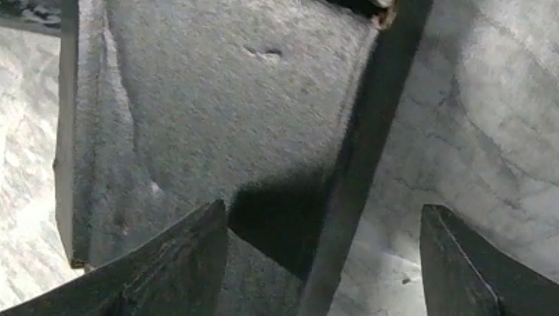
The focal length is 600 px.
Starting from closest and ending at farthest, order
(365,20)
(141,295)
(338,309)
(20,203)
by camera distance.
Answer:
(141,295) < (365,20) < (338,309) < (20,203)

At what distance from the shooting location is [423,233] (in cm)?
13.2

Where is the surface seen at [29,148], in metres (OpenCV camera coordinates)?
(-0.104, -0.004, 0.264)

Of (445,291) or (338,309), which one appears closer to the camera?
(445,291)

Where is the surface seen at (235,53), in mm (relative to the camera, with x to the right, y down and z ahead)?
(-10, -24, 138)

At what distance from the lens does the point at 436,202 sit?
0.15 m

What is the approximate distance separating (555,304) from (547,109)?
0.191ft

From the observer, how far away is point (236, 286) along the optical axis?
0.17 metres

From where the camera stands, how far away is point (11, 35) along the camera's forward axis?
24.2cm

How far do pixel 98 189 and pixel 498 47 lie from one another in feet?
0.40

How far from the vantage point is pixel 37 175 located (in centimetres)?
26.7

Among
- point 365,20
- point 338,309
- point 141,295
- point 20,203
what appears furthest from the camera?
point 20,203

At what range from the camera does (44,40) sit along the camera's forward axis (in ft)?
0.75

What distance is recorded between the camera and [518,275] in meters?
0.09

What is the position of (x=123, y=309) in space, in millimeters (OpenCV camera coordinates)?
(-21, 21, 85)

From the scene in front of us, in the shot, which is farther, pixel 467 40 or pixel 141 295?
pixel 467 40

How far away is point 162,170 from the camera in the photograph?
166 millimetres

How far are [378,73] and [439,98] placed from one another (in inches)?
0.88

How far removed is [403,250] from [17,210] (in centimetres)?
20.2

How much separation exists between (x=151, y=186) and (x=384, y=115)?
69 millimetres

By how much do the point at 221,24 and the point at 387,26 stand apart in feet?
0.13

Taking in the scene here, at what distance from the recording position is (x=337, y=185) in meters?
0.14

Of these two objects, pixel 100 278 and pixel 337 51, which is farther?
pixel 337 51
